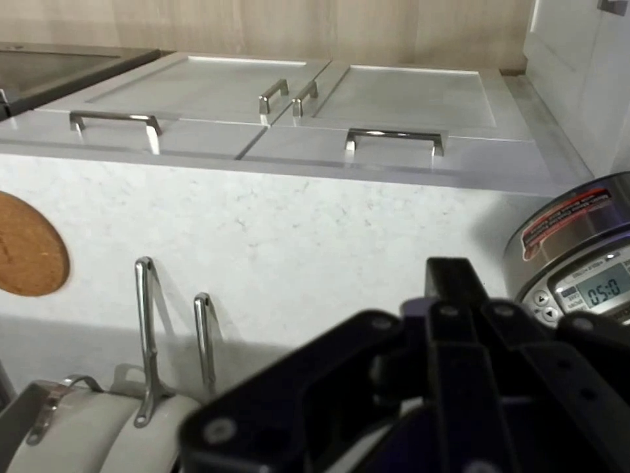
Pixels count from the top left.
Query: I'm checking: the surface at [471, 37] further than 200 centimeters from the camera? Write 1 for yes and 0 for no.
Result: 0
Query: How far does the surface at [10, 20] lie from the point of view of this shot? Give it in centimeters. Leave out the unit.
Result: 150.7
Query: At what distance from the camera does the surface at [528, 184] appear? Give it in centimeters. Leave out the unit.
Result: 56.2
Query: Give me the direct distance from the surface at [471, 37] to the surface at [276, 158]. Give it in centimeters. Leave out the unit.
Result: 85.6
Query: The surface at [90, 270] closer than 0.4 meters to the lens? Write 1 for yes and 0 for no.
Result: 0
